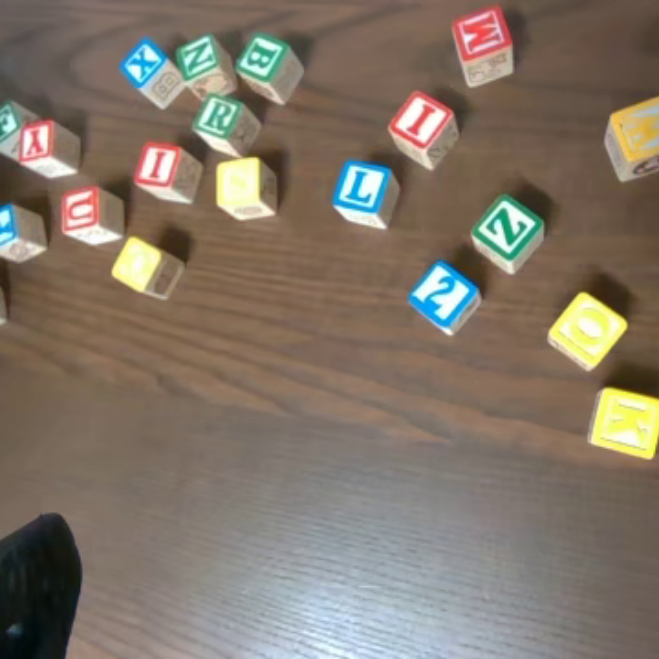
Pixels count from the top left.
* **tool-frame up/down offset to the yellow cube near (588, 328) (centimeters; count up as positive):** -6.0
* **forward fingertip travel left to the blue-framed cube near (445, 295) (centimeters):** 24.1
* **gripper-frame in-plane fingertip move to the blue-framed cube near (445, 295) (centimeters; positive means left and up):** (-4.9, -5.2)
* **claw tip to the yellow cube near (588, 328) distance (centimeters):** 25.2
